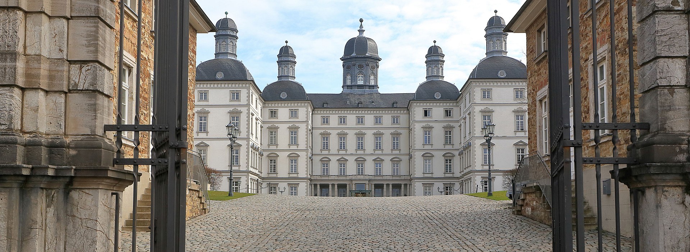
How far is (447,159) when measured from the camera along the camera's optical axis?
65.3 meters

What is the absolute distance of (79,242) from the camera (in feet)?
17.3

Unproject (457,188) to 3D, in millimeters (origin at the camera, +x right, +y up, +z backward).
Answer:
(10523, -5876, -64125)

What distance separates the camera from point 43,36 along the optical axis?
211 inches

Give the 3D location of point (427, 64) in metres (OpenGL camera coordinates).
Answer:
(9.32, 6.88, -77.31)

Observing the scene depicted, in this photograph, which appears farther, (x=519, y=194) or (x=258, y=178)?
(x=258, y=178)

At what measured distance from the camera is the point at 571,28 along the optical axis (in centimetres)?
519

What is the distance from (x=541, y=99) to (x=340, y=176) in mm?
51240

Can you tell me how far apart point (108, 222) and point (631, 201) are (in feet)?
13.6

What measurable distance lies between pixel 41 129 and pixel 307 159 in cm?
6025

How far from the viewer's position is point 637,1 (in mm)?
5645

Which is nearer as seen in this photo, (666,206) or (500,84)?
(666,206)

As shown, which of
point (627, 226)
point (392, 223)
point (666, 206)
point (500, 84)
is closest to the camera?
point (666, 206)

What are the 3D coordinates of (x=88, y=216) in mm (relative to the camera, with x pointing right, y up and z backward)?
(-1968, -693, -5246)

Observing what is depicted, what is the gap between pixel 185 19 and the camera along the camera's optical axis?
542 cm

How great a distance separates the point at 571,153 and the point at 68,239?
1250cm

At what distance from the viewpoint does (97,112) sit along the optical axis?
543 cm

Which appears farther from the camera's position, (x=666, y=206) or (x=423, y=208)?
(x=423, y=208)

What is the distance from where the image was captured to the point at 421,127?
65625 mm

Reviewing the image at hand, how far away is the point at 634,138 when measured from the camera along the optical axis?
17.8 ft

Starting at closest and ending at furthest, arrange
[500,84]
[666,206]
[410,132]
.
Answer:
[666,206] < [500,84] < [410,132]

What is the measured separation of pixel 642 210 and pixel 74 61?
15.1 feet

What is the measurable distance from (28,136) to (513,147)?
53.4m
